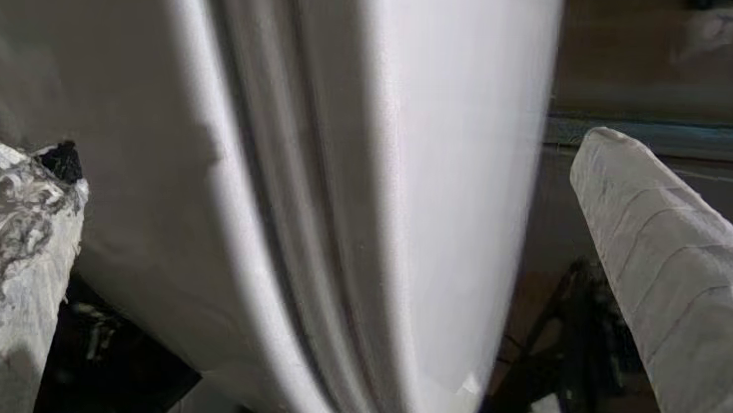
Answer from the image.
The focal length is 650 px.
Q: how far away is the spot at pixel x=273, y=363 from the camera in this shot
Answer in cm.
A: The depth is 23.5 cm.
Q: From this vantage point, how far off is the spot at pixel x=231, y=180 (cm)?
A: Depth: 18.4 cm.
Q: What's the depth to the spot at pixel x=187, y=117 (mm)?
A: It's about 171 mm away.
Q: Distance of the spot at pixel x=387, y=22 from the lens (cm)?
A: Approximately 15.3 cm.
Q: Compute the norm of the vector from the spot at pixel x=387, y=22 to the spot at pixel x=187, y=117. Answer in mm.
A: My estimate is 59 mm.
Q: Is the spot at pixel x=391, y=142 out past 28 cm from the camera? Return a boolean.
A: False
